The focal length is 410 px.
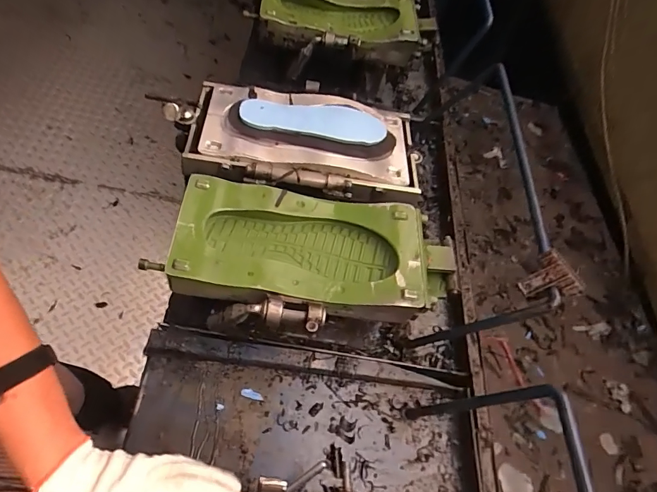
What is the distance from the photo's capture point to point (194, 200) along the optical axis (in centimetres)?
56.9

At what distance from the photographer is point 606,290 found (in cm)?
105.8

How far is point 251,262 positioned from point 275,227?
89 mm

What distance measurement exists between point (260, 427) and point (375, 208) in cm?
36.6

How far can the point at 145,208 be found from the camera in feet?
4.86

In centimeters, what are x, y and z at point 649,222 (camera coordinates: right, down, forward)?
(78.8, -5.9, 111.6)

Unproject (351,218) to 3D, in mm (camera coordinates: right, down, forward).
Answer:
(33, -42, 635)

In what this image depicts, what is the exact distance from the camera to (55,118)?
1626 mm

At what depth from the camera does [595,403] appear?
84.1 cm

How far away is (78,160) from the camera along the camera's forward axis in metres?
1.51

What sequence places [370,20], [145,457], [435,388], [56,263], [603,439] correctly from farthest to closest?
[56,263] > [370,20] > [603,439] > [435,388] > [145,457]

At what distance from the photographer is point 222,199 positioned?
0.57m

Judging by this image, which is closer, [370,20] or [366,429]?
[366,429]

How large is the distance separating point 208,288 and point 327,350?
23.0 cm

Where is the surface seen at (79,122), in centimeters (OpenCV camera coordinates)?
(-106.5, -52.8, 165.5)

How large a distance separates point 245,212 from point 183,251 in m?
0.12

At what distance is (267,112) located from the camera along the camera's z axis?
655 millimetres

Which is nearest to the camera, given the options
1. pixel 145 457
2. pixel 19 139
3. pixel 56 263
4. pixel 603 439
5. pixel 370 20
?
pixel 145 457

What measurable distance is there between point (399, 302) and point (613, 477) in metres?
0.55

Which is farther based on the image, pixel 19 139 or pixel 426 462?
pixel 19 139

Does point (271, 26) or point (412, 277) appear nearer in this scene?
point (412, 277)

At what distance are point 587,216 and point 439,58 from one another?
0.60m

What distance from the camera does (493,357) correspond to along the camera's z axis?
81.8 centimetres
